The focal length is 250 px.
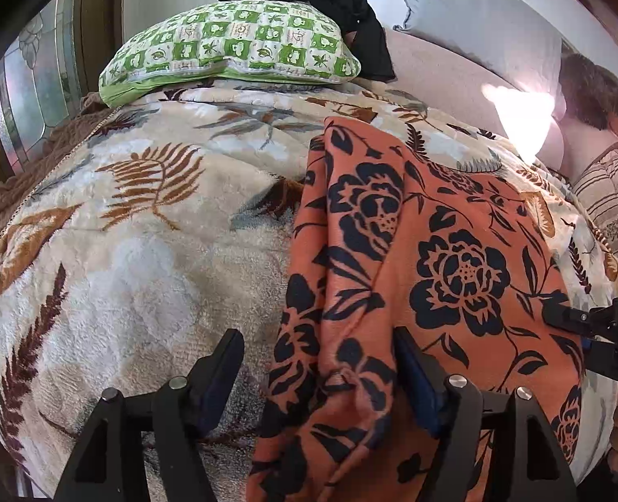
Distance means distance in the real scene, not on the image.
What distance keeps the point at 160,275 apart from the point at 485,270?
202 millimetres

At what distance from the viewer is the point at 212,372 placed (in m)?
0.076

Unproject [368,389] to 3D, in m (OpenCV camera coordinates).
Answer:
(0.021, 0.049, 0.079)

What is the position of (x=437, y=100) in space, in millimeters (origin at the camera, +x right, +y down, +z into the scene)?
(296, -359, 458)

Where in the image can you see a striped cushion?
(610,198)

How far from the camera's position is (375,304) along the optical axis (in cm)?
10.1

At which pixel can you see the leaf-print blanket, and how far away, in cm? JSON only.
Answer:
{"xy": [142, 239], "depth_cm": 14.6}

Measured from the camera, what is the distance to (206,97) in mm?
333

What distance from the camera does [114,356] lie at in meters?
0.105

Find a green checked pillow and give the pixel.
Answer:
[232,42]

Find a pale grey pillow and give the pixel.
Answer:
[478,34]

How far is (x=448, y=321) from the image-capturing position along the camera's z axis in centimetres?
11.1

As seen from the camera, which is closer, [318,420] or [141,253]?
[318,420]

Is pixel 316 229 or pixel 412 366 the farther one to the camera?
pixel 316 229

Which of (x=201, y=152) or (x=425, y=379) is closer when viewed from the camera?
(x=425, y=379)

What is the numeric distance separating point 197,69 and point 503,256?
1.634ft

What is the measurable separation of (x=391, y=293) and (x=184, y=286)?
116mm

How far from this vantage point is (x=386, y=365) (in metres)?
0.085

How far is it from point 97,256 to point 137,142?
208mm

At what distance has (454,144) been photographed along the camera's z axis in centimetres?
38.0

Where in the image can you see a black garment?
[363, 46]

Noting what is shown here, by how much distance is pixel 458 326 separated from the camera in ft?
0.359

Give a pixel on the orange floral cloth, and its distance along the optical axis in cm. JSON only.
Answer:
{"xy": [445, 280], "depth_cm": 12.3}
